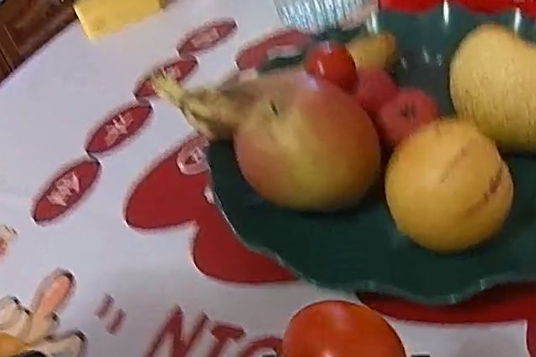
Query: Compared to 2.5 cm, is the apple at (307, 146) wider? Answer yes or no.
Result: yes
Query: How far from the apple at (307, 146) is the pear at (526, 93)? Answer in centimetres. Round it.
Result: 10
